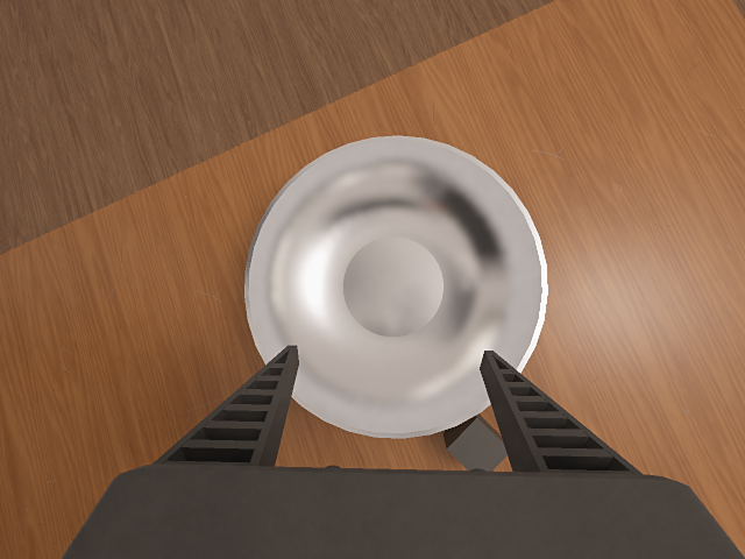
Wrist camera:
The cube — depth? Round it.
It's about 21 centimeters away.
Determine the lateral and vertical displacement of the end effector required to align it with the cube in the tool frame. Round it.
Just 6 centimeters to the right and 10 centimeters down.
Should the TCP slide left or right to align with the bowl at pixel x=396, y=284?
Right!
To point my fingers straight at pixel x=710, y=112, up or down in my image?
Should be up.
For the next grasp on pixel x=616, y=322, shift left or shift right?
I'm going with right.
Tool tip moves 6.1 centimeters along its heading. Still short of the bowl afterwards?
Yep
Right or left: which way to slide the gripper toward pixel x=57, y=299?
left
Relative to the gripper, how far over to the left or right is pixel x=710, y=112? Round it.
Looks like 24 centimeters to the right.
